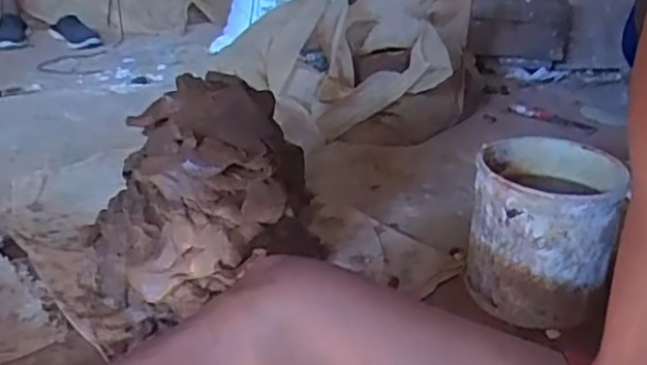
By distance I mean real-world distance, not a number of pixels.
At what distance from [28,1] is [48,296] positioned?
66.60 inches

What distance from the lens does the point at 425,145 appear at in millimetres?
1242

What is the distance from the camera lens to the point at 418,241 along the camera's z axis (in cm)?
92.8

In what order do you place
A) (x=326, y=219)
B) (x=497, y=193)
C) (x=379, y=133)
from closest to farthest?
(x=497, y=193) < (x=326, y=219) < (x=379, y=133)

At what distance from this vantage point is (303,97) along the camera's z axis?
3.986 ft

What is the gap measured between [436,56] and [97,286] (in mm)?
684

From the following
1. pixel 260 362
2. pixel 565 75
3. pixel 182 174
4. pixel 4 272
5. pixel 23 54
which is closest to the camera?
pixel 260 362

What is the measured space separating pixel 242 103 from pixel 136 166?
145 mm

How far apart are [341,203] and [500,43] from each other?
76.1 centimetres

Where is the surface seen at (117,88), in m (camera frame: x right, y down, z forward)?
(-0.515, -0.235, 1.607)

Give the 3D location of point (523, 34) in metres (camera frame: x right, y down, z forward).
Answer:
(0.500, -0.370, 1.589)

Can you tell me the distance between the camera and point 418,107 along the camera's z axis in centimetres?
119.2

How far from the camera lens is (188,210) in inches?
26.68

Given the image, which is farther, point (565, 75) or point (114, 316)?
point (565, 75)

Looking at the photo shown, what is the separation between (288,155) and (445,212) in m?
0.390

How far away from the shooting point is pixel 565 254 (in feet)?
2.353

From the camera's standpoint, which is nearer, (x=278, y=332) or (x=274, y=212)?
(x=278, y=332)

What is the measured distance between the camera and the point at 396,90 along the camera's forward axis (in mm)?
1158

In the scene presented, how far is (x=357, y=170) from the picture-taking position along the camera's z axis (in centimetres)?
115.1

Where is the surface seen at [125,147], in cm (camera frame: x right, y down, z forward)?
(-37.3, -6.6, 121.2)

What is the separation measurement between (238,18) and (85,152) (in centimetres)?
68.1

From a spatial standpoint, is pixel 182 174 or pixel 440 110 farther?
pixel 440 110

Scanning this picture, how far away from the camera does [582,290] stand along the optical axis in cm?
74.2
